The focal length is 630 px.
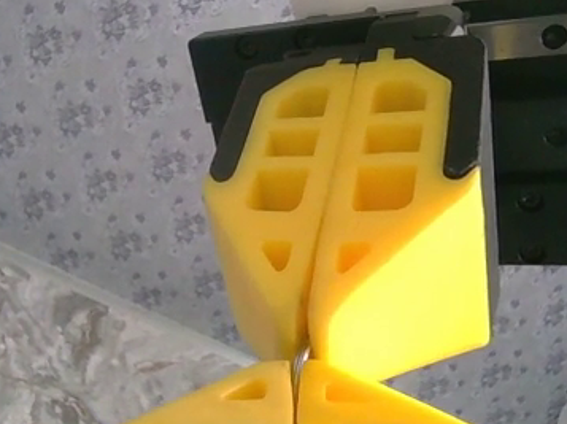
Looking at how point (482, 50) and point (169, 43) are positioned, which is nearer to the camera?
point (482, 50)

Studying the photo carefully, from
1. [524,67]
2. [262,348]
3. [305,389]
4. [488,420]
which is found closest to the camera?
[305,389]

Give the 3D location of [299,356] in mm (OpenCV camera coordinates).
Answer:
(2, 21, 93)

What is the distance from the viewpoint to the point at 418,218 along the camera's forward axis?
98 mm

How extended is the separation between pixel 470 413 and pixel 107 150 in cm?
62.3

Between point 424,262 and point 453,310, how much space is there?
1.2 centimetres

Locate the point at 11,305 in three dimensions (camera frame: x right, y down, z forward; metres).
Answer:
(-0.287, 0.098, 0.666)

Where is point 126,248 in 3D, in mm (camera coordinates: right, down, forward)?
(-197, 45, 786)

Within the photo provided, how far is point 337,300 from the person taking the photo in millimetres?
93

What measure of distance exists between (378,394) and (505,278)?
0.751m

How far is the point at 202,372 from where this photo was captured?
736 millimetres

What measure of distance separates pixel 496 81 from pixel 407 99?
0.044 m

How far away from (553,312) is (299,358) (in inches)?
31.52

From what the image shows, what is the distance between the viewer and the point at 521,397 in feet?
2.920

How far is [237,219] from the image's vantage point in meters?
0.109

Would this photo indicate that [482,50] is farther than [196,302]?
No

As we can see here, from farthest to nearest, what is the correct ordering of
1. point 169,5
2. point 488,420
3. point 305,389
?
point 488,420, point 169,5, point 305,389

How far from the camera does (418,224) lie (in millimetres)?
97

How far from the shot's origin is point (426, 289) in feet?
0.329

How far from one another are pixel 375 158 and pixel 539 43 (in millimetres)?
65

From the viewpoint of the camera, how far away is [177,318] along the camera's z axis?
83.9 centimetres

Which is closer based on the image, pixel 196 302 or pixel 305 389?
pixel 305 389

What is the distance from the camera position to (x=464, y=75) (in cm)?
11.7
